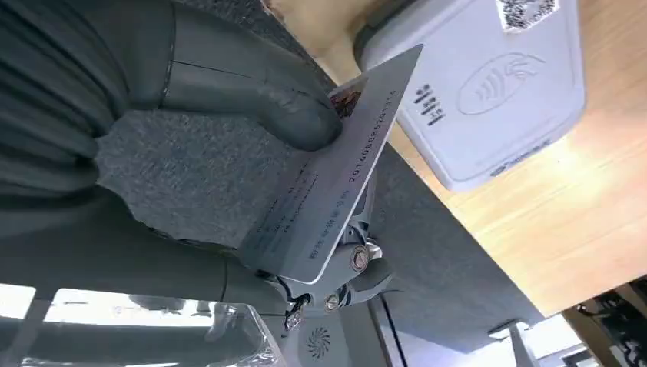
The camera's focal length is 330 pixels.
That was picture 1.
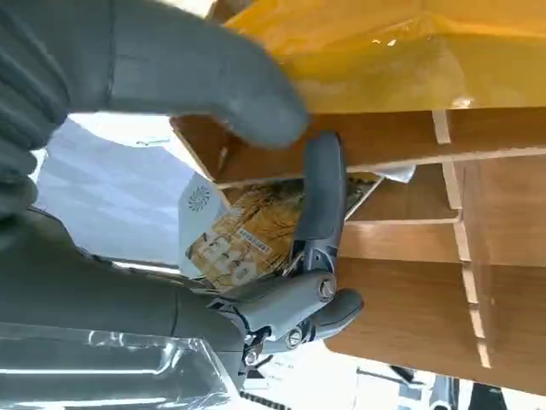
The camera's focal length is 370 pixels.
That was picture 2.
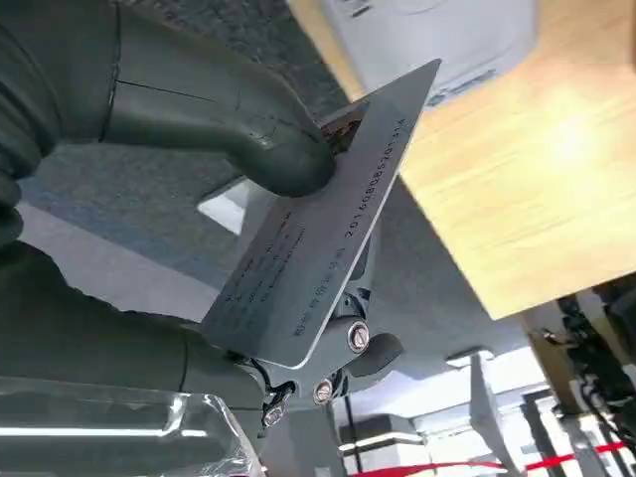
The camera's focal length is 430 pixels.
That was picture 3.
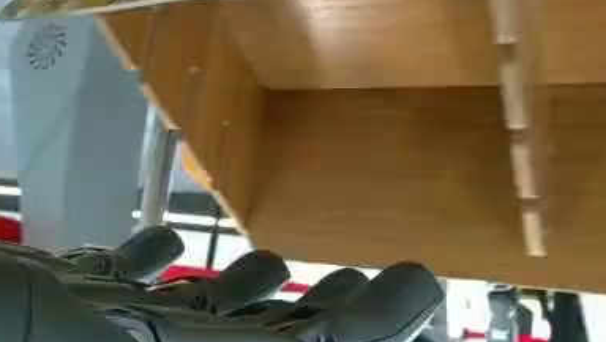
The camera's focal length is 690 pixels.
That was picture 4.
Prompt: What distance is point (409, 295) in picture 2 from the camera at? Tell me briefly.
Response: 23.4 centimetres or so.

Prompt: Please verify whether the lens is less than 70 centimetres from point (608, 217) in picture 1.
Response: yes

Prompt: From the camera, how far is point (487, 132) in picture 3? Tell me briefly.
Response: It's roughly 29.1 centimetres from the lens.

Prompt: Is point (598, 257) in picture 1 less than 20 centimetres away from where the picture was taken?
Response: no

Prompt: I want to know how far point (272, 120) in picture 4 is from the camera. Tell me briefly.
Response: It's roughly 28.0 centimetres from the lens.

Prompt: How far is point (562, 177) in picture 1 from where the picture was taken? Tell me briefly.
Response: Roughly 26.2 centimetres.

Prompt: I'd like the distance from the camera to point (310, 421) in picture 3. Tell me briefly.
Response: It's roughly 100.8 centimetres from the lens.

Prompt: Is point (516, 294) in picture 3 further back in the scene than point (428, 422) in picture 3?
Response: no

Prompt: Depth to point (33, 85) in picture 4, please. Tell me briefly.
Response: Approximately 115.2 centimetres.

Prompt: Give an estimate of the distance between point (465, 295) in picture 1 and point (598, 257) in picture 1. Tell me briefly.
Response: The distance is about 221.0 centimetres.

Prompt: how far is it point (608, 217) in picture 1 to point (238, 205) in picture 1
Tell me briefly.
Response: Estimated: 109.5 centimetres.

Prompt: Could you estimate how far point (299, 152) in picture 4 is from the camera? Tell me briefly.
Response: I'd say 27.3 centimetres.

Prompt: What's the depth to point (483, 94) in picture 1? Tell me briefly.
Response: Somewhere near 15.3 centimetres.

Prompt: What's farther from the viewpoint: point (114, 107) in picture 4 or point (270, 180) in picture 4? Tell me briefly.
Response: That's point (114, 107) in picture 4.

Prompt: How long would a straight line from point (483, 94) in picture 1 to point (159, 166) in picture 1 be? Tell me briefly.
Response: roughly 106.7 centimetres

